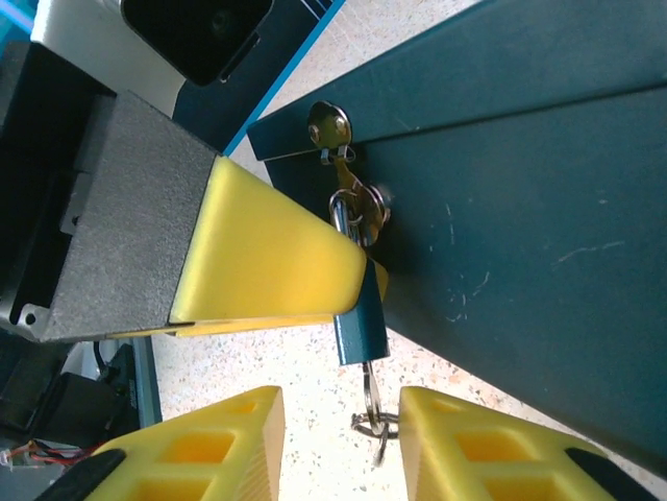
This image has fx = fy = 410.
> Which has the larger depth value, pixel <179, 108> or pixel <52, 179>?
pixel <179, 108>
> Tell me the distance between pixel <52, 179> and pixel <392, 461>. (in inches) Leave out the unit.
7.1
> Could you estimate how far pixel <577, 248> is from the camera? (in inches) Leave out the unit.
2.4
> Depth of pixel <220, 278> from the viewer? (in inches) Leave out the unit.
3.2
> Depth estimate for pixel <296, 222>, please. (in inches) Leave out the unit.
3.4
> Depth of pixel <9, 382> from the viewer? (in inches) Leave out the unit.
13.3
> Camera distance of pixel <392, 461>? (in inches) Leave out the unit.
7.7
